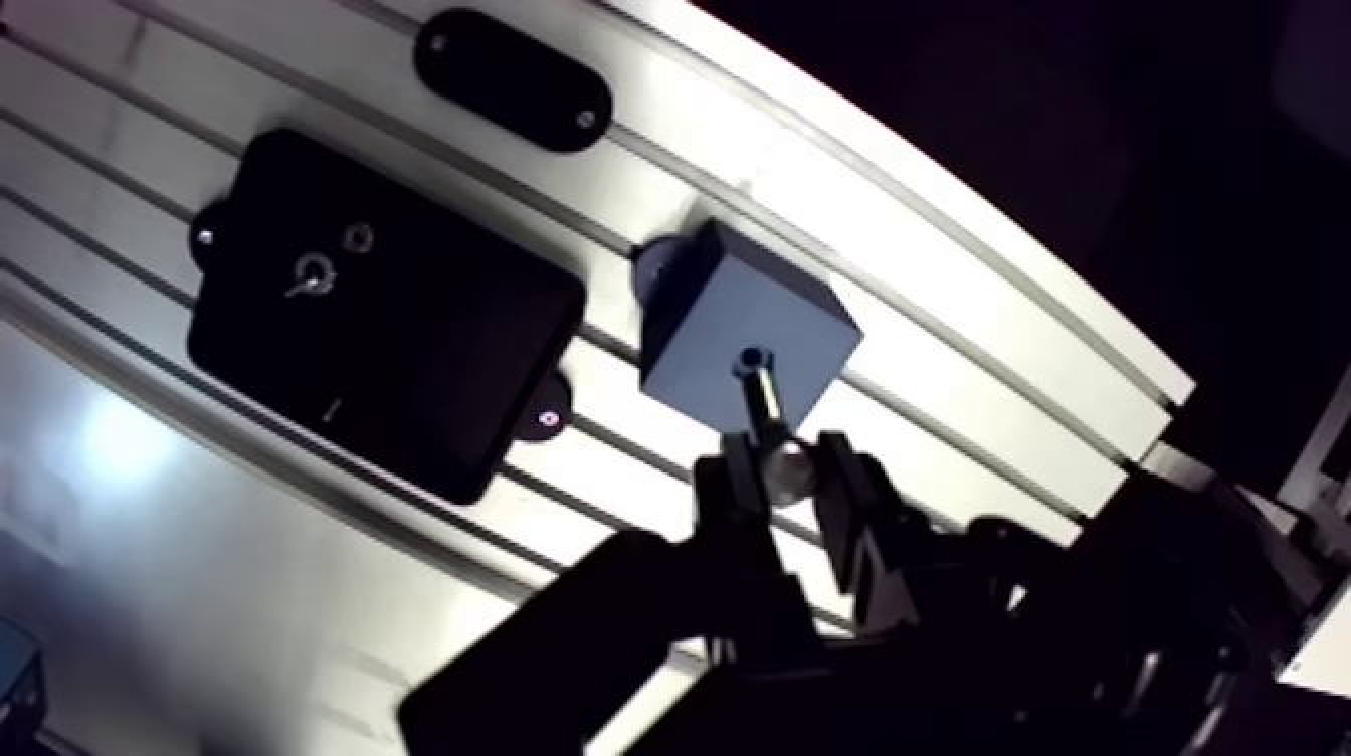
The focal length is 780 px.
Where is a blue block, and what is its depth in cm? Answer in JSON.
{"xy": [734, 302], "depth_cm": 32.7}
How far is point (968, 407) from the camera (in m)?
0.427
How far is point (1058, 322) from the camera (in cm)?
40.4
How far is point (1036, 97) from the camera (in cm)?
114.6
